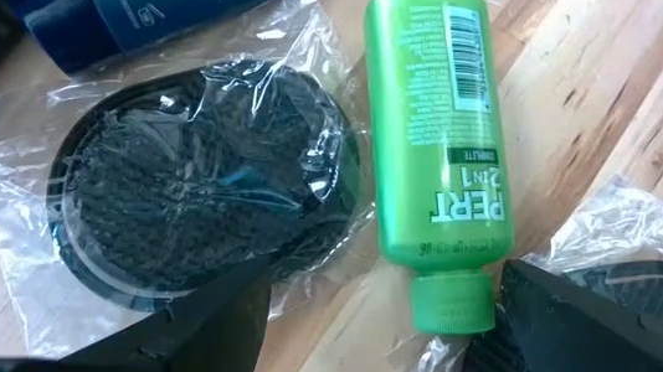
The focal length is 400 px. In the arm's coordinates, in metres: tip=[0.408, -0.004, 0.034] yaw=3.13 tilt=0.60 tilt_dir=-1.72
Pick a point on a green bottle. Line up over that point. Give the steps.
Green bottle: pixel (447, 227)
Where the gripper would land: (377, 286)
Gap right in the image ≈ 0.014 m
Gap up in the image ≈ 0.013 m
Image right, in the arm's axes = (cos(yaw), sin(yaw)) = (cos(3.13), sin(3.13)) = (-1.000, 0.012)
Image up, in the arm's axes = (-sin(yaw), cos(yaw)) = (-0.012, -1.000)
Move = gap right · image right + gap up · image up = 0.014 · (-1.000, 0.012) + 0.013 · (-0.012, -1.000) = (-0.014, -0.013) m
New position = tip + move = (0.408, -0.004) + (-0.014, -0.013) = (0.394, -0.017) m
Length of the move = √((-0.014)² + (-0.013)²) = 0.019 m
Lined up before the move (within 0.02 m)? 0.019 < 0.02, so yes
